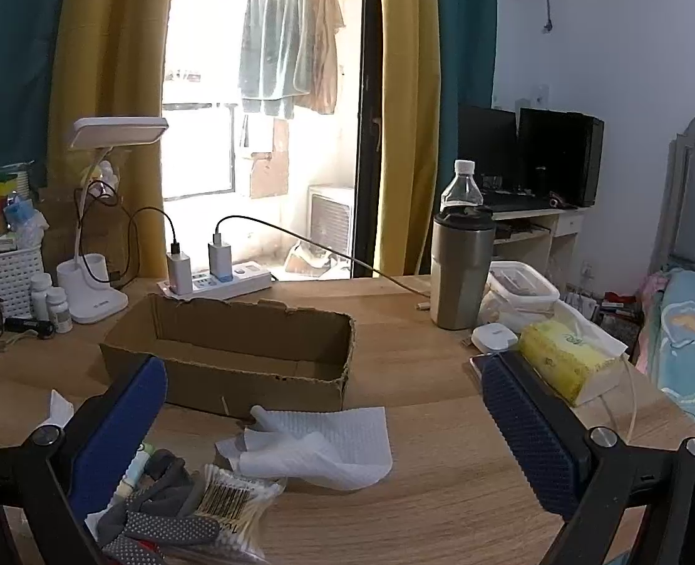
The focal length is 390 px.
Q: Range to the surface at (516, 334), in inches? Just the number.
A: 19.6
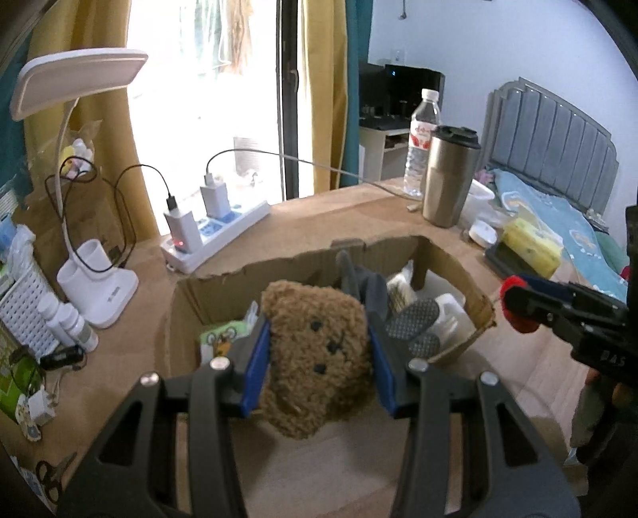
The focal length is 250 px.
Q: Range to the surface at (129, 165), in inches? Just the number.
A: 13.1
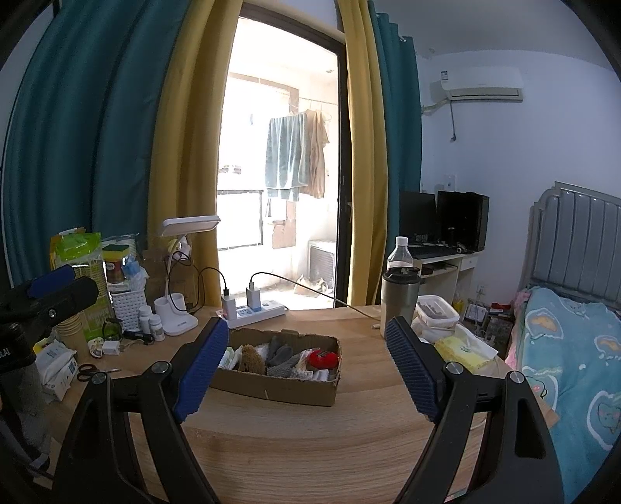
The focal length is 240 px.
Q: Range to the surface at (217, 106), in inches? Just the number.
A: 24.6
